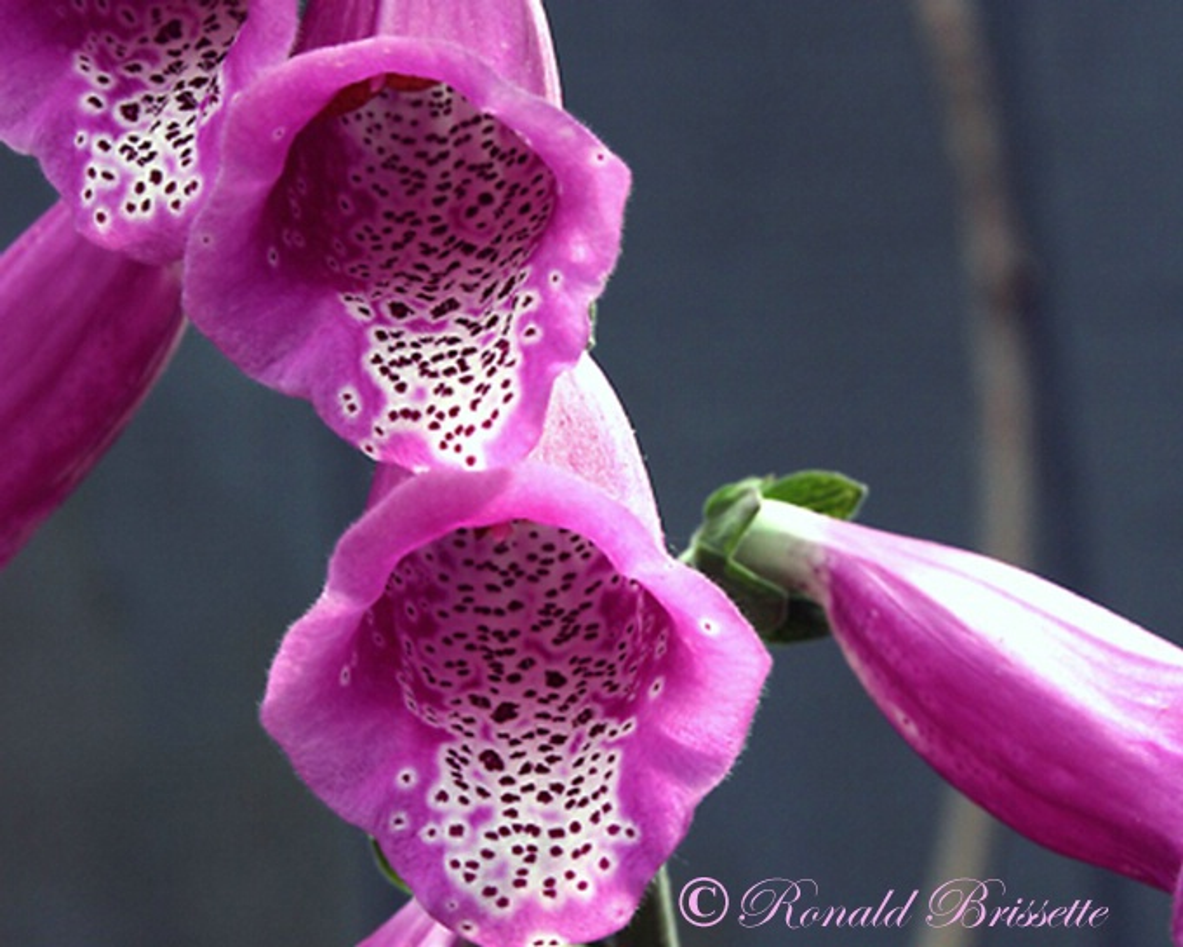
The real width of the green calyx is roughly 10 millimetres.
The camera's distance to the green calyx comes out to 188 millimetres.
